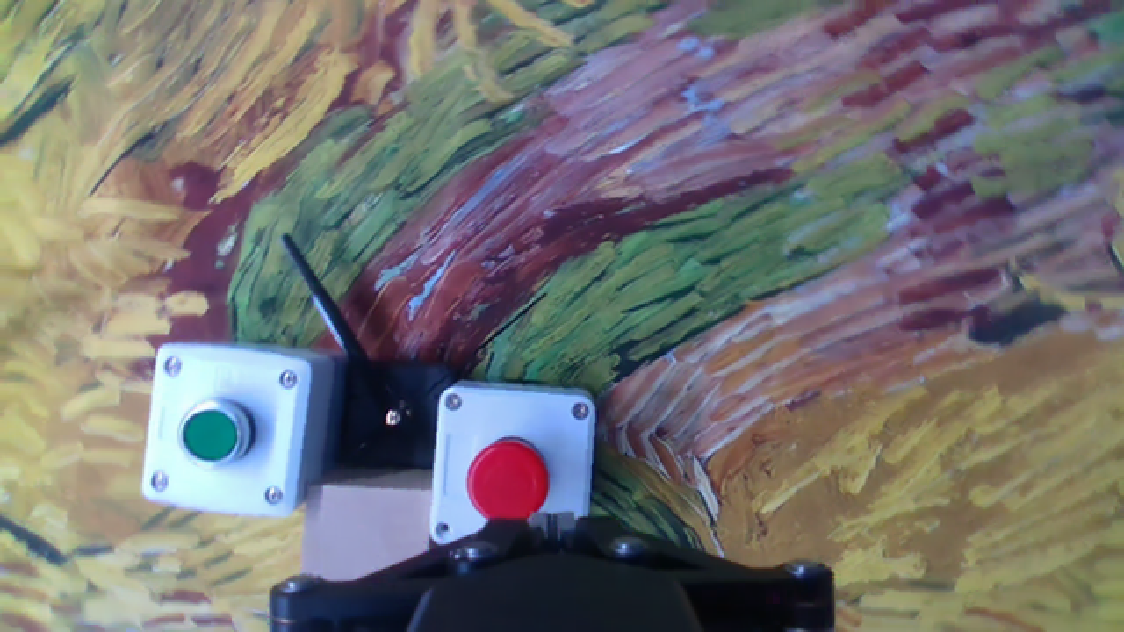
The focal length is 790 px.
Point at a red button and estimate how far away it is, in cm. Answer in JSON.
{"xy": [506, 478], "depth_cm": 32.7}
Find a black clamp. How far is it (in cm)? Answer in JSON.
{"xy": [390, 415], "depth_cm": 39.7}
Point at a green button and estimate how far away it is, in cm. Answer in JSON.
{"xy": [211, 432], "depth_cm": 34.3}
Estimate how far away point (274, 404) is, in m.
0.355
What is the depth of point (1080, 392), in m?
0.424
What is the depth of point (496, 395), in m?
0.357
